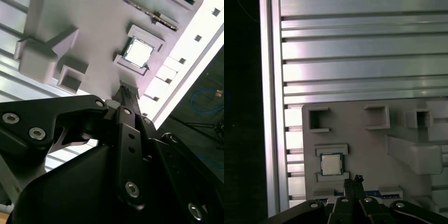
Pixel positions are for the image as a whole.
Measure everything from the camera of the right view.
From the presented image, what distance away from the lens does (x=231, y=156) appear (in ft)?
3.867

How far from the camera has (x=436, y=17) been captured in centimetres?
33.4

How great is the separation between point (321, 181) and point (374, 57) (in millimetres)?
236

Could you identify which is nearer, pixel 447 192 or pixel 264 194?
pixel 447 192

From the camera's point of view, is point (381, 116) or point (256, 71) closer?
point (381, 116)

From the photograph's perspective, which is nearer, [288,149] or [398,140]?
[398,140]

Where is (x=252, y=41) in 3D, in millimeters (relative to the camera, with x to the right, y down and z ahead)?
(-540, -454, 1207)

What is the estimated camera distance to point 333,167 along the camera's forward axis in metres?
0.304

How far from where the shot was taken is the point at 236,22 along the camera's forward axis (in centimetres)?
121.4

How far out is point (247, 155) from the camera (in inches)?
46.33

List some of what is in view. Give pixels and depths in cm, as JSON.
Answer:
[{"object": "cpu", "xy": [331, 164], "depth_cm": 30.4}, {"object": "worktop", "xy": [379, 70], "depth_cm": 33.1}]

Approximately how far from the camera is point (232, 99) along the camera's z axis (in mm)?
1197

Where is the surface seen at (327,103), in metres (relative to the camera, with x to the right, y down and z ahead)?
(-0.016, -0.016, 0.327)

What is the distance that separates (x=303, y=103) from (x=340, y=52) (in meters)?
0.114

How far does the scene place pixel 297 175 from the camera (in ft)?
1.071

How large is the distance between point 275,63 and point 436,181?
0.359m

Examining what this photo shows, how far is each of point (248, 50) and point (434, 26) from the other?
117.4 centimetres

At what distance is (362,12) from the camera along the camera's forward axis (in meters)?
0.336
